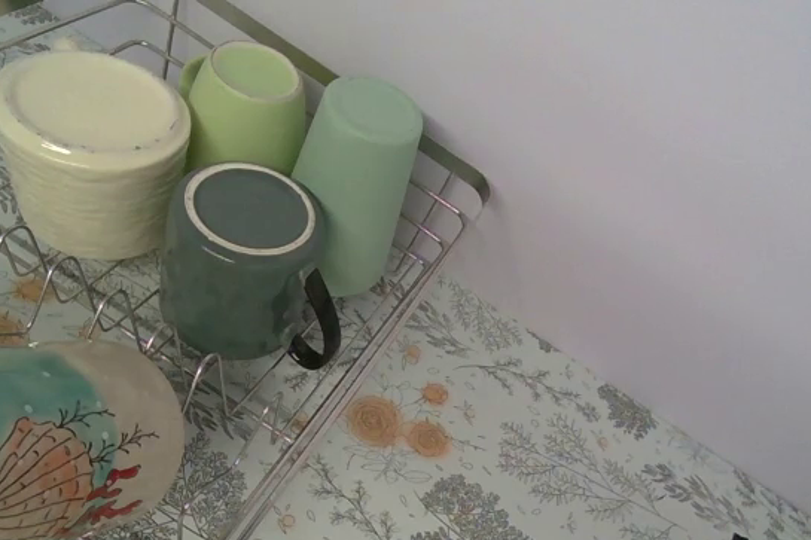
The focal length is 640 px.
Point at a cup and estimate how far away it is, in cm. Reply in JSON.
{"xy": [241, 90], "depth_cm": 38.5}
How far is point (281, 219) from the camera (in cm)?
35.8
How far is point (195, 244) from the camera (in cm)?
33.5
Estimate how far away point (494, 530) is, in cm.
43.7
